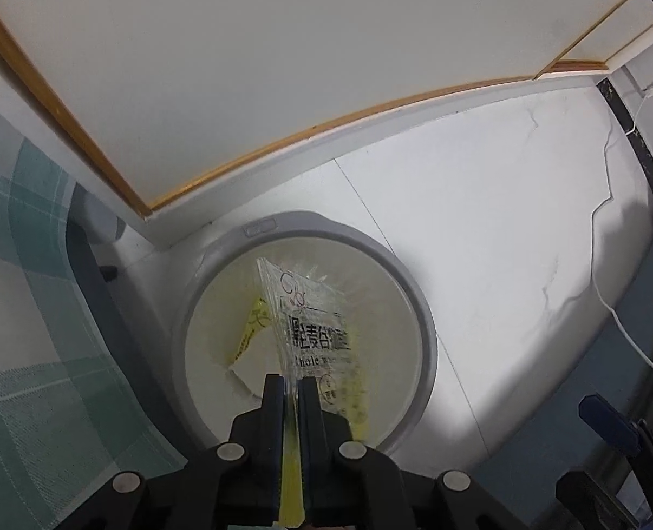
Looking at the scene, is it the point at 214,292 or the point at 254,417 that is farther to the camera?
the point at 214,292

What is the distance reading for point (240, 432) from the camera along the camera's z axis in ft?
0.270

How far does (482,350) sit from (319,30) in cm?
52.2

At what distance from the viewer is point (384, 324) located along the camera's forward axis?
0.289m

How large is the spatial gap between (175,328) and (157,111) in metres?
0.163

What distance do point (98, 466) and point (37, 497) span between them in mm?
59

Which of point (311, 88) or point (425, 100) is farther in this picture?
point (425, 100)

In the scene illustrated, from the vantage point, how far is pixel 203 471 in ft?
0.194

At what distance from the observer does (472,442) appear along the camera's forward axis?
0.487 metres

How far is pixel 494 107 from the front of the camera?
0.629m

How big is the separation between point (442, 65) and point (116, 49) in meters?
0.385

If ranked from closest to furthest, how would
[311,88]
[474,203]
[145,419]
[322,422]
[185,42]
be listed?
[322,422]
[185,42]
[145,419]
[311,88]
[474,203]

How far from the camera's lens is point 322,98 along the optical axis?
1.072 ft

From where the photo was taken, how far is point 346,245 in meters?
0.267

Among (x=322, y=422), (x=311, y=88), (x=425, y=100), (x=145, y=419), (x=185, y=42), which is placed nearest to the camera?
(x=322, y=422)

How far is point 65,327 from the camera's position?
6.98 inches

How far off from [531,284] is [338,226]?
0.499 m

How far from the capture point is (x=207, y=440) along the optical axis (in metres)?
0.206

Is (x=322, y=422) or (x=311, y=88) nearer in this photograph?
(x=322, y=422)

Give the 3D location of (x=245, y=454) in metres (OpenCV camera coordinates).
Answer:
(-0.019, 0.045, 0.068)

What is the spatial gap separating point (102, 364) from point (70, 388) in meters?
0.060

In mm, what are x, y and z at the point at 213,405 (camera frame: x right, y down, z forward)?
(-92, 115, 245)

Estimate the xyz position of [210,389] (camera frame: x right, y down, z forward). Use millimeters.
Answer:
(-97, 105, 257)
